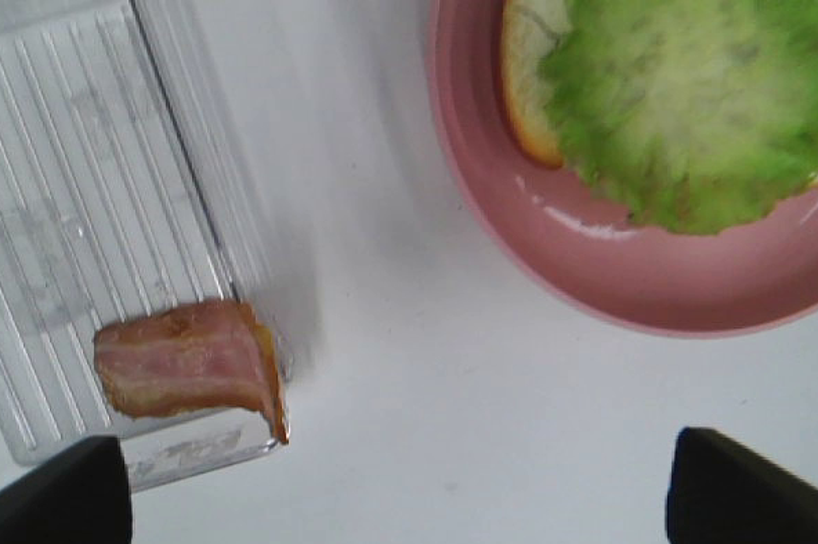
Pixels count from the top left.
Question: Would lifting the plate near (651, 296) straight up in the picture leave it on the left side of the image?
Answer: No

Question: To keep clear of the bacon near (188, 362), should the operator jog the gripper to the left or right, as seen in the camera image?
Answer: Right

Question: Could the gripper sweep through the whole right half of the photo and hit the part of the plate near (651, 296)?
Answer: Yes

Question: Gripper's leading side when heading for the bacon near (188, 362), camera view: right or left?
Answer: Left

